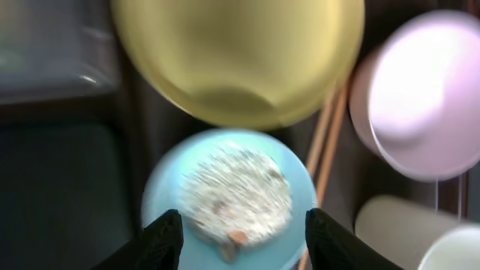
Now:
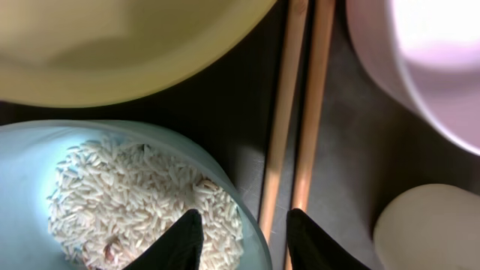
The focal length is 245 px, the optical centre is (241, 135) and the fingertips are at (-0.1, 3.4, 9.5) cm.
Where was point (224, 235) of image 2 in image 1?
[284, 206]
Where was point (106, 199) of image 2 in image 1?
[221, 180]
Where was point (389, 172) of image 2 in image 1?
[364, 185]
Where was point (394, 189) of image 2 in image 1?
[367, 195]
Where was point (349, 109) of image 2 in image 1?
[346, 148]
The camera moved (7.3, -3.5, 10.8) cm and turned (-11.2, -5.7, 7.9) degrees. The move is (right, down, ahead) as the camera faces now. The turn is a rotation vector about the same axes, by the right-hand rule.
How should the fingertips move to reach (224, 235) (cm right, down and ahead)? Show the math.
Match in image 1: (284, 206)
Lens distortion: small
Without the rotation = (284, 206) rotated by (11.2, 5.7, -7.9) degrees = (314, 149)
Disparity in x = 314 - 224 = 90 px
Pixels from centre = 314 - 241 = 73 px
Depth = (focal length × move right - pixels from centre × move ahead) / disparity = (245 × 7.3 - 73 × 10.8) / 90 = (1788.5 - 788.4) / 90 = 1000.1 / 90 = 11.1 cm
Right of the camera = (x - centre x) × depth / focal length = (224 - 241) × 11.1 / 245 = -0.8 cm
Down from the camera = (y - centre y) × depth / focal length = (235 - 135) × 11.1 / 245 = 4.5 cm
From the fingertips = (right, down, depth) - fingertips = (-0.8, 4.5, 11.1) - (-0.1, 3.4, 9.5) = (-0.7, 1.1, 1.6) cm
Would closing now pinch that exact spot? maybe
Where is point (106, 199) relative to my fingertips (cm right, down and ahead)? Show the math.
Match in image 1: (221, 180)
Lens distortion: small
Without the rotation = (221, 180) rotated by (11.2, 5.7, -7.9) degrees = (249, 132)
Disparity in x = 249 - 106 = 143 px
Pixels from centre = 249 - 241 = 8 px
Depth = (focal length × move right - pixels from centre × move ahead) / disparity = (245 × 7.3 - 8 × 10.8) / 143 = (1788.5 - 86.4) / 143 = 1702.1 / 143 = 11.9 cm
Right of the camera ≈ -6.7 cm
Down from the camera ≈ 3.2 cm
From the fingertips = (right, down, depth) - fingertips = (-6.7, 3.2, 11.9) - (-0.1, 3.4, 9.5) = (-6.6, -0.2, 2.4) cm
Would closing now pinch that exact spot? no
